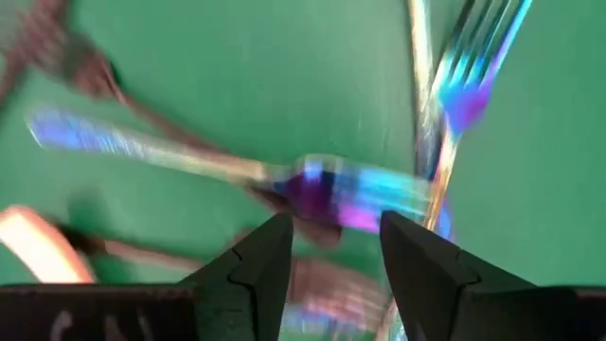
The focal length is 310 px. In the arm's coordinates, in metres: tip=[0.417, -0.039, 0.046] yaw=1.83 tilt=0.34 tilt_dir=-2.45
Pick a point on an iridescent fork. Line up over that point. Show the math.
Iridescent fork: at (331, 185)
Spot straight below the gripper: (339, 203)
Error right in the image ≈ -0.004 m
Error up in the image ≈ 0.008 m
Image right, in the arm's axes = (cos(yaw), sin(yaw)) = (cos(1.83), sin(1.83)) = (-0.256, 0.967)
Image up, in the arm's axes = (-sin(yaw), cos(yaw)) = (-0.967, -0.256)
Move = error right × image right + error up × image up = -0.004 × (-0.256, 0.967) + 0.008 × (-0.967, -0.256) = (-0.007, -0.006) m
New position = tip + move = (0.417, -0.039) + (-0.007, -0.006) = (0.410, -0.045) m
Length of the move = √((-0.007)² + (-0.006)²) = 0.009 m
Already lined up (within 0.02 m)? 0.009 < 0.02, so yes
